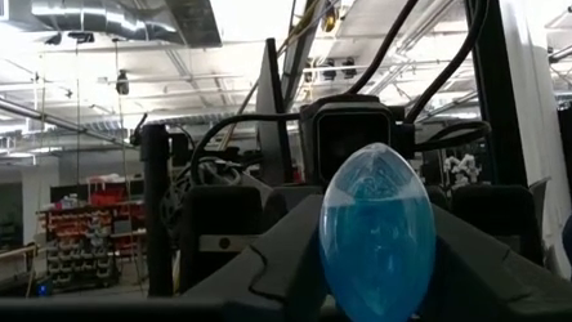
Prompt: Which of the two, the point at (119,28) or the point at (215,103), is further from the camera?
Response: point at (215,103)

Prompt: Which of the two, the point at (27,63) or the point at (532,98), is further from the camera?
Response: point at (27,63)

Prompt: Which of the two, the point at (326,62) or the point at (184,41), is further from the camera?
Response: point at (326,62)

